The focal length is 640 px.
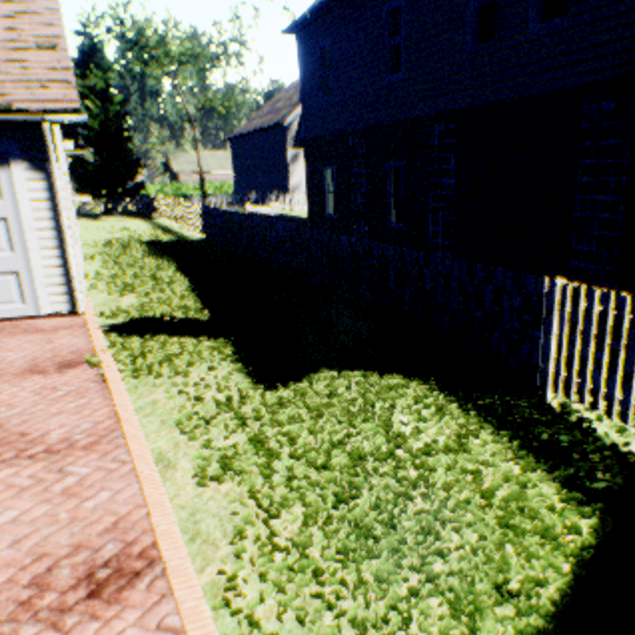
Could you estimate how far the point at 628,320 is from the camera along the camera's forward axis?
5889 mm

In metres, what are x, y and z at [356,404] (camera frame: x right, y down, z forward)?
(0.46, 1.02, 7.19)

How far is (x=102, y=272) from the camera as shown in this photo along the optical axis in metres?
18.2

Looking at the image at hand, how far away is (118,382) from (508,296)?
502 centimetres

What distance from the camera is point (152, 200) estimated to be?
45.5 meters

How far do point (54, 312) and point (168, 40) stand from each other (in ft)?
211

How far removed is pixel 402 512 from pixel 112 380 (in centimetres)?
491

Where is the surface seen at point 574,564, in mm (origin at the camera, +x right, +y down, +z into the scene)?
(1862, 1783, 4272)

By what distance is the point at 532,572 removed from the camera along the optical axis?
167 inches

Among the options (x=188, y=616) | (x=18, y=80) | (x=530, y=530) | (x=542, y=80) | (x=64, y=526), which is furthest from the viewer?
(x=18, y=80)

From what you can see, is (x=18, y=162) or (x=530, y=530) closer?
(x=530, y=530)

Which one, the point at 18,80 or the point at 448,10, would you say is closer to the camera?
the point at 18,80

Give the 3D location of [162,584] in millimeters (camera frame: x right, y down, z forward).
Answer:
(-1079, 1883, 4336)

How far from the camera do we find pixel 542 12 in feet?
38.1

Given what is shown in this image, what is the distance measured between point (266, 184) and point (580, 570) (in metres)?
54.6

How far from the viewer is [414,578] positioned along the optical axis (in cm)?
428

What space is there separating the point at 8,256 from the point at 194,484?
27.3 ft

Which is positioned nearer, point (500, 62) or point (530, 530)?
point (530, 530)

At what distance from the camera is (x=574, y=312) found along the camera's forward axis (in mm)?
6552

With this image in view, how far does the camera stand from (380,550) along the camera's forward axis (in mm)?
4542

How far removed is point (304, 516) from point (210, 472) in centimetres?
128

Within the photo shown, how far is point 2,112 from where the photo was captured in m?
11.8

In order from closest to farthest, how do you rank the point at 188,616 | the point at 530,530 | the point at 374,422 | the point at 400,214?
the point at 188,616 < the point at 530,530 < the point at 374,422 < the point at 400,214
